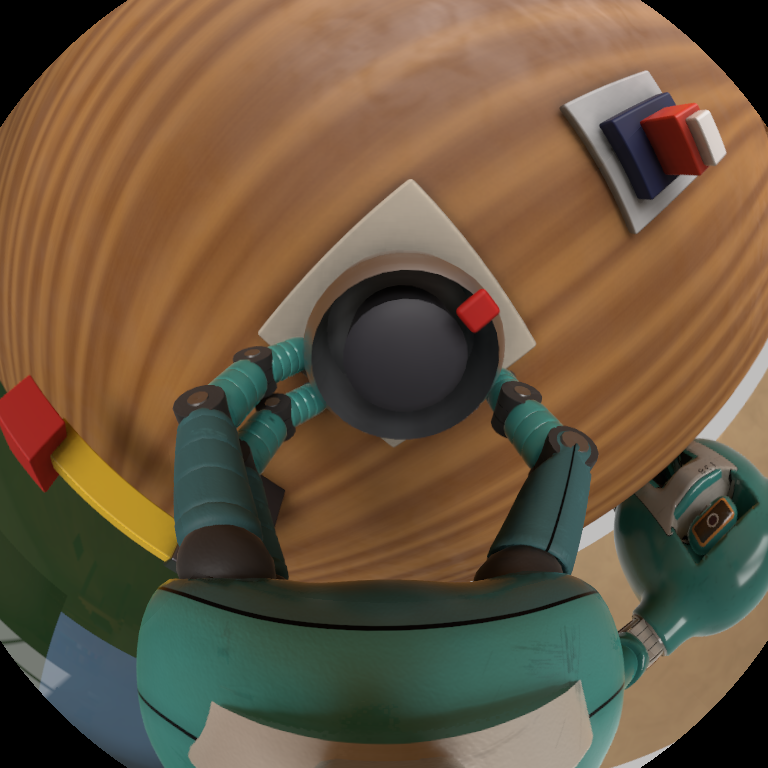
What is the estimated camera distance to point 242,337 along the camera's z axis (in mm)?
152

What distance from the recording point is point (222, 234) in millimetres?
120

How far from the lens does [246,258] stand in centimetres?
12.8

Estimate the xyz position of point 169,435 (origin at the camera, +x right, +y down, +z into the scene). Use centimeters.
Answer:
(-19.4, 4.7, 19.7)

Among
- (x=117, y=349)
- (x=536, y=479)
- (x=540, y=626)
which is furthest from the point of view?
(x=117, y=349)

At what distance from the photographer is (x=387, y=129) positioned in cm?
9.5

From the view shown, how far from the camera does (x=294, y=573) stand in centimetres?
34.5

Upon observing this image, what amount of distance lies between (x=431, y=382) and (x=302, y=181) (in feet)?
0.38

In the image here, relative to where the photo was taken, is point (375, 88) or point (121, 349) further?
point (121, 349)

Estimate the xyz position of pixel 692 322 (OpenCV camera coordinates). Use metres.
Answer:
(0.280, -0.056, 0.135)

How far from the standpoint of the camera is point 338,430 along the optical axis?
0.19m

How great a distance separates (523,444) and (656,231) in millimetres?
190

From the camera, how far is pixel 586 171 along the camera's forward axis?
95 mm

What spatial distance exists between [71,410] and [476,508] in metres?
0.50

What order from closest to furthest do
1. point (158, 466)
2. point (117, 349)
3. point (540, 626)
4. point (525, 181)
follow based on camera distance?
1. point (540, 626)
2. point (525, 181)
3. point (117, 349)
4. point (158, 466)

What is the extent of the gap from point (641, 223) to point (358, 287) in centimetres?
18.3

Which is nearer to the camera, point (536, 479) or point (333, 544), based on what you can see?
point (536, 479)

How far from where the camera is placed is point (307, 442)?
0.19m

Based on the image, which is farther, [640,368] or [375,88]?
[640,368]

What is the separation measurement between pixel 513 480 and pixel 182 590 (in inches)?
9.85

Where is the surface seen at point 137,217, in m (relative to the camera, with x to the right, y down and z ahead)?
(-0.158, -0.107, 0.105)

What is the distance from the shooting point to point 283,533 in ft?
0.89

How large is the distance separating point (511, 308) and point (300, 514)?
25.3 centimetres
